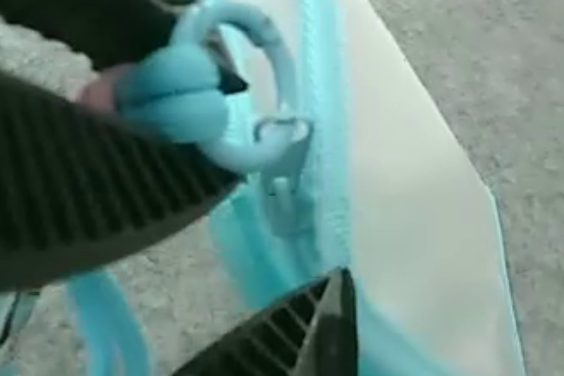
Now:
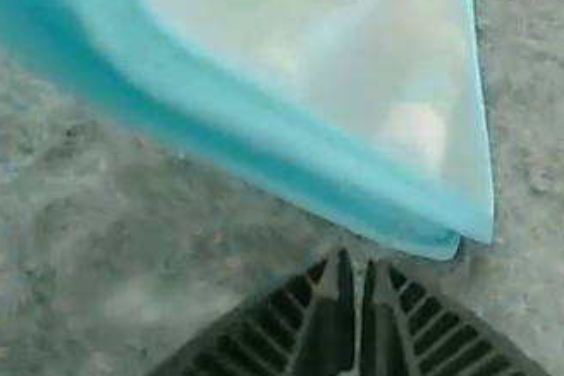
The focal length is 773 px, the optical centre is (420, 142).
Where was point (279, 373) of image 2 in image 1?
on the gripper
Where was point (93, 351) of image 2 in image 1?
out of view
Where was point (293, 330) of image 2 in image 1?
on the gripper
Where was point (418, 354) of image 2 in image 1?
on the gripper
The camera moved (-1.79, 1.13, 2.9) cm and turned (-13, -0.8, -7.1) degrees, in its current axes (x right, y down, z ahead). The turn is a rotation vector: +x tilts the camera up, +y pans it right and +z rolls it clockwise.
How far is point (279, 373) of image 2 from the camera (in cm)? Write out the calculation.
Match in image 1: it moves with the camera, so can't triangulate
Depth by eye ≈ 10.4 cm
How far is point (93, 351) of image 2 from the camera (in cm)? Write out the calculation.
Match in image 1: out of view, so can't triangulate
Depth by eye ≈ 21.3 cm
